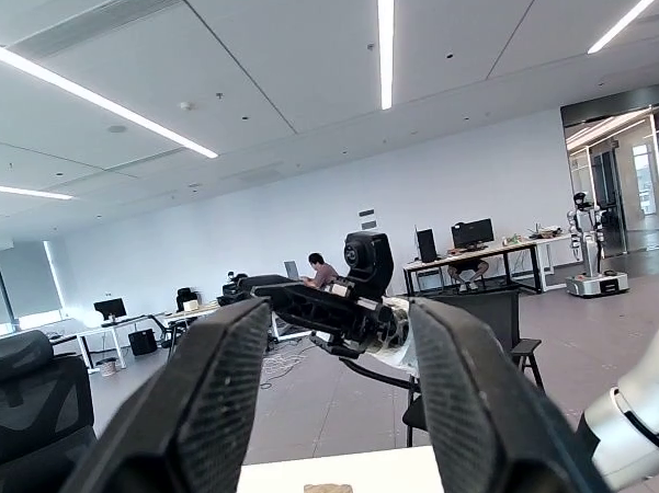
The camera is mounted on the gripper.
When the spot at pixel (227,470) and the spot at pixel (8,459) are compared by distance to the camera, the closer is the spot at pixel (227,470).
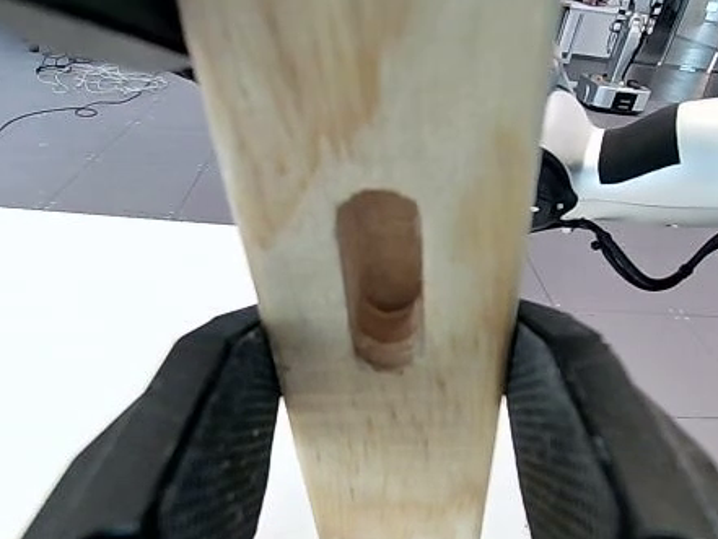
When the spot at pixel (489,65) and the spot at pixel (412,367) are compared by distance to the camera, the closer is the spot at pixel (489,65).
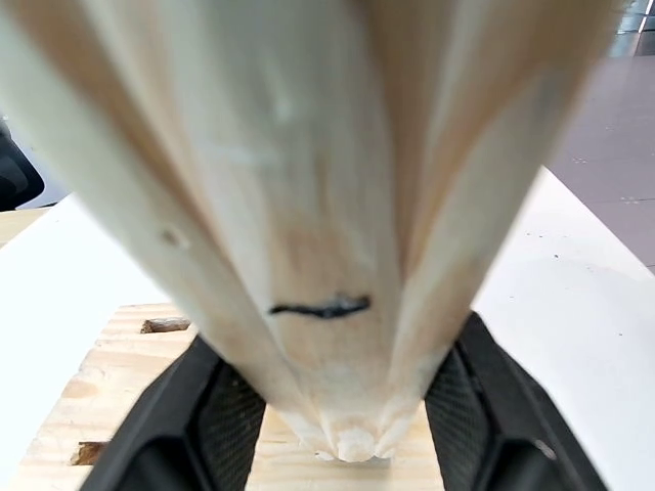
When the spot at pixel (625,255) and the spot at pixel (598,319) are compared by distance to the camera, the closer is the spot at pixel (598,319).
